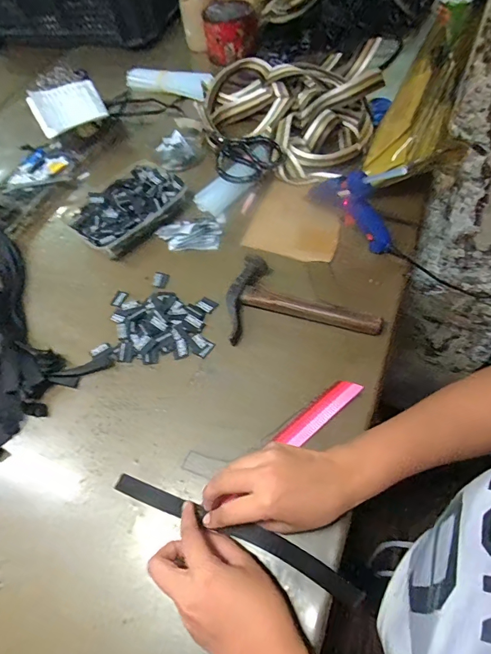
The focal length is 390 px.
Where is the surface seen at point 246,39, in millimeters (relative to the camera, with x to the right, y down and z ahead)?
(2, -598, 808)

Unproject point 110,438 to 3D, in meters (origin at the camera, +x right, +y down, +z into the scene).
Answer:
(-0.145, 0.120, 0.432)

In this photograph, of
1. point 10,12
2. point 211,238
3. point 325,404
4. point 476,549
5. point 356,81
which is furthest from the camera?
point 10,12

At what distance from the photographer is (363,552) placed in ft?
1.51

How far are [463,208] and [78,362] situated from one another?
21.83 inches

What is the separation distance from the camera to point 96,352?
1.592 feet

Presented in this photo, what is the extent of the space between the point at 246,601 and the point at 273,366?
23.3cm

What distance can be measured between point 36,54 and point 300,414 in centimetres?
122.6

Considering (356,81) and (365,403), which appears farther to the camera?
(356,81)

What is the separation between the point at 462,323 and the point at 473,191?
0.28 m

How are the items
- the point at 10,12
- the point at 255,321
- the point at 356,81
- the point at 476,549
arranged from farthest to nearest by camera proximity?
the point at 10,12, the point at 356,81, the point at 255,321, the point at 476,549

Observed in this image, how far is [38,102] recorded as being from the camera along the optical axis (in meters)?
0.61

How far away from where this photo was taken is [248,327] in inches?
19.38

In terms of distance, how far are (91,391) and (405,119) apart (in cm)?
56.5

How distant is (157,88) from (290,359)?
654mm

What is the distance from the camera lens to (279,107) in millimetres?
678

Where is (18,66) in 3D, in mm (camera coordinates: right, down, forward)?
(-638, -732, 1102)

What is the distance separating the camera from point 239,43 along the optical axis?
809 millimetres

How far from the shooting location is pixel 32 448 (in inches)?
17.12

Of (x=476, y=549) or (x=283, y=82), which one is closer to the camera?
(x=476, y=549)

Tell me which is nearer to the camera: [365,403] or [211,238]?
[365,403]

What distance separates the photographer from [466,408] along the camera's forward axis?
370mm

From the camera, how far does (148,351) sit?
1.572ft
